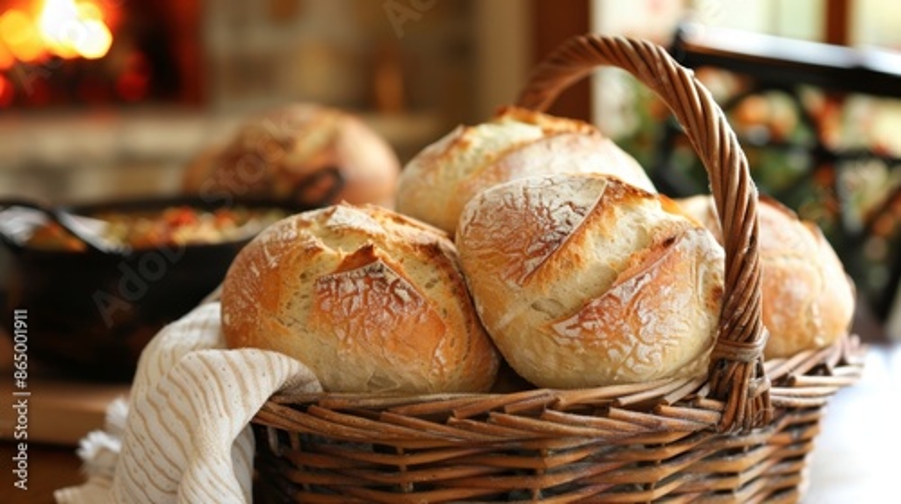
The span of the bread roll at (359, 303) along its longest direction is 5.0in.
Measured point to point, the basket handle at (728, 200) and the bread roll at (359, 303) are 6.9in apart.
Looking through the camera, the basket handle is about 34.1in away.
